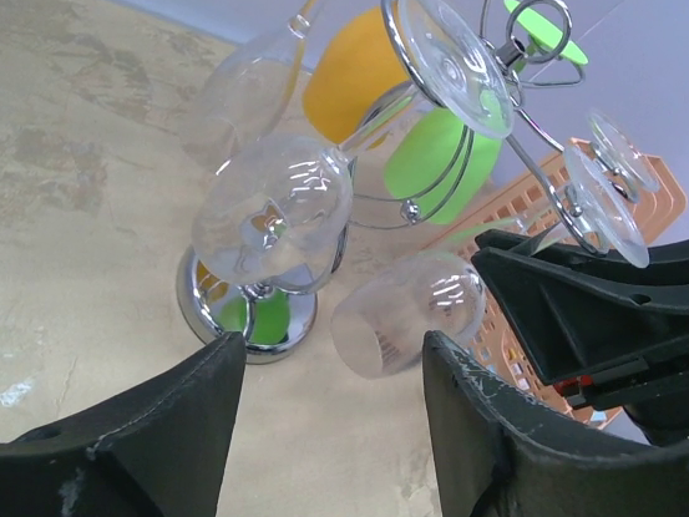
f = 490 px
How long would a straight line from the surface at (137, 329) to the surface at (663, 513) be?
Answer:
0.429 m
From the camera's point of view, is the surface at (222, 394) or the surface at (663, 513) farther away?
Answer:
the surface at (222, 394)
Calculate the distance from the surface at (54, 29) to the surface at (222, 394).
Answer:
0.547 m
